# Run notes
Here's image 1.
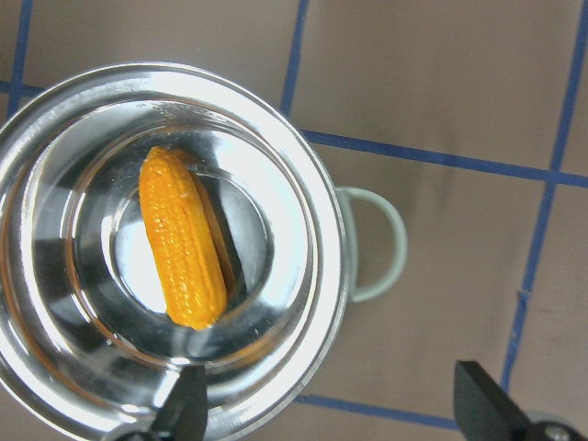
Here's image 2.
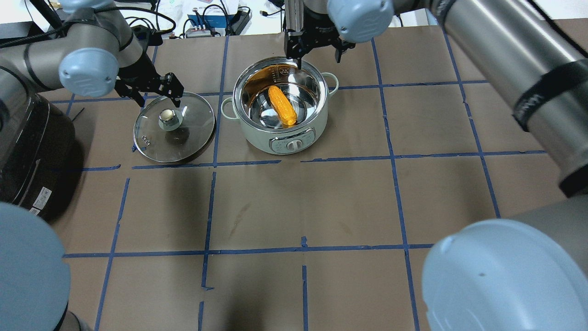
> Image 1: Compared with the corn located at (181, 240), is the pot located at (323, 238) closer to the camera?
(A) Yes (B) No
(A) Yes
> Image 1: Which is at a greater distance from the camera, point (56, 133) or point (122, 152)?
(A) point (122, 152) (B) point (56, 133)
(A) point (122, 152)
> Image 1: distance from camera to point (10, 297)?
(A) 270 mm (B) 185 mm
(A) 270 mm
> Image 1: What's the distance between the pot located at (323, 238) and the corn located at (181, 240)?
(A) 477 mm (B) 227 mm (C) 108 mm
(C) 108 mm
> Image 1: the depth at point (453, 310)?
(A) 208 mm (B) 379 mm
(B) 379 mm
